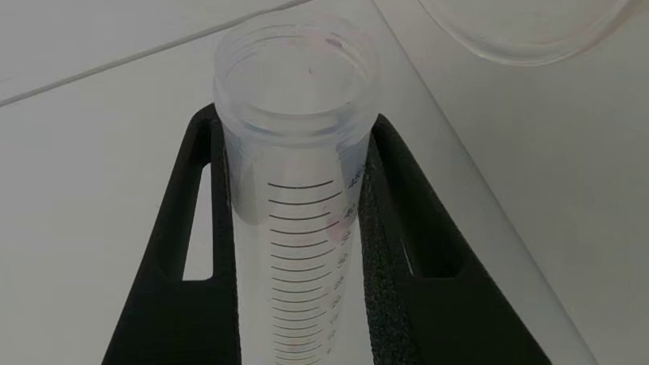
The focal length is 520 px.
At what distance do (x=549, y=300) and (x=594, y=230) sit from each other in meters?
0.058

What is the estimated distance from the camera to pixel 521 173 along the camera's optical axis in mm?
331

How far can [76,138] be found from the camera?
1.106 ft

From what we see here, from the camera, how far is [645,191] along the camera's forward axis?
247 millimetres

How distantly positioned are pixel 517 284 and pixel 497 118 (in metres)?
0.100

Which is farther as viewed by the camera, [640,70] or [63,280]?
[63,280]

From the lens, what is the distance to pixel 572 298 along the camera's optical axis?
1.092ft

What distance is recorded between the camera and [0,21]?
359 mm

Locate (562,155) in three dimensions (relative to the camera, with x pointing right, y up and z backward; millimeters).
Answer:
(124, 15, -291)

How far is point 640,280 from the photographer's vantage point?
0.274 m

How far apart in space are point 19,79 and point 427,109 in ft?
0.974

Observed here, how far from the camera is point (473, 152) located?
14.11 inches

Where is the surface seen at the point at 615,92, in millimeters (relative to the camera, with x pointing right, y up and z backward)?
(124, 40, -238)

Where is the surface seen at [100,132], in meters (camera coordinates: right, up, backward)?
(-0.156, 0.034, -0.341)

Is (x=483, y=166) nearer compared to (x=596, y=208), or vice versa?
(x=596, y=208)

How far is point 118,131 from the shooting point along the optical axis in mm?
342

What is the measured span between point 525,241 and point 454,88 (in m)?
0.108

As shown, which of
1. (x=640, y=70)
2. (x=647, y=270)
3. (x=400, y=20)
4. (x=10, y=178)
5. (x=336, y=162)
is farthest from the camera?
(x=400, y=20)

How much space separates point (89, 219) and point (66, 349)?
7.9 cm

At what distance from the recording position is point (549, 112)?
285 millimetres

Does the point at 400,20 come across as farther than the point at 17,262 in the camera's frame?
Yes

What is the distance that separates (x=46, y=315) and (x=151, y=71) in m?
0.179

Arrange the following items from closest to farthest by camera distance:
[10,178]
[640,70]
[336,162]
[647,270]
[336,162] < [640,70] < [647,270] < [10,178]
